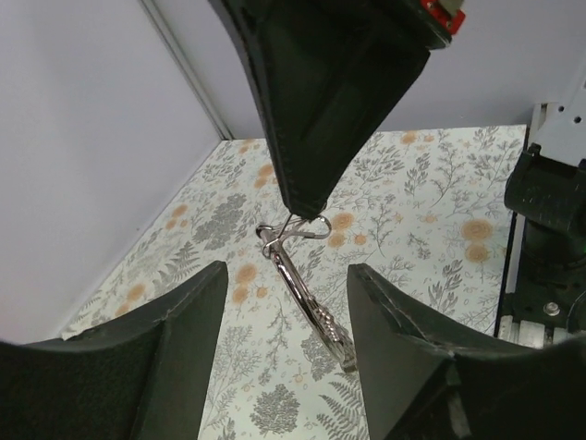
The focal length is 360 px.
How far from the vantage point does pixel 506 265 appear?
44.2 centimetres

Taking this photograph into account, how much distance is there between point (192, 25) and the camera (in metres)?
0.80

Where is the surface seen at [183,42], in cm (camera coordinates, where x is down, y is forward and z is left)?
(-41.6, 84.6, 25.8)

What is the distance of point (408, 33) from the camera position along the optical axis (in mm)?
124

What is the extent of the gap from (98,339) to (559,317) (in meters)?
0.44

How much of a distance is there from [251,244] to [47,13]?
1.822 feet

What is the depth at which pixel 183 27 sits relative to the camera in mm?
812

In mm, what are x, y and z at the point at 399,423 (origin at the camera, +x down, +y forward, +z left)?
(46, 79, -24)

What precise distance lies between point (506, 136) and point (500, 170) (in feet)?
0.28

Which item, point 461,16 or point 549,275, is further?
point 549,275

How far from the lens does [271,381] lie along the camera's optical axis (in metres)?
0.45

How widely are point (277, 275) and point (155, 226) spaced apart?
15.03 inches

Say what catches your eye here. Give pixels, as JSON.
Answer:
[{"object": "keyring", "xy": [299, 287]}]

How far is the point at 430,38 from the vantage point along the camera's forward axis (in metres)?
0.12

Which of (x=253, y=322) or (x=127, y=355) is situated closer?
(x=127, y=355)

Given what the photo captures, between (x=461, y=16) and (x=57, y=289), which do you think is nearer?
(x=461, y=16)

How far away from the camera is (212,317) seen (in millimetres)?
121

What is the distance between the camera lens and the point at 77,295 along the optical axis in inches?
28.73
